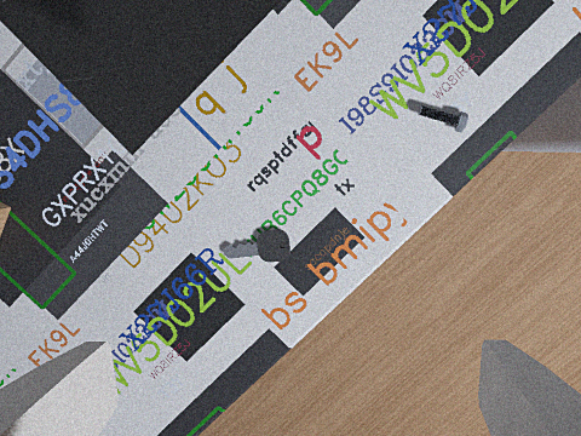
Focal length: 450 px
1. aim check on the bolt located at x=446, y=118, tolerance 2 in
No.
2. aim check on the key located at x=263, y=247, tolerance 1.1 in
No.
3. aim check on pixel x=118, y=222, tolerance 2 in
No.
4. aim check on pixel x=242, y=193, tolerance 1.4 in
No.
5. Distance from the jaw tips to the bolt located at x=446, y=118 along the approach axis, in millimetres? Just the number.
163
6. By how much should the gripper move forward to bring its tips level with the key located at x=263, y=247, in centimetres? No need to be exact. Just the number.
16
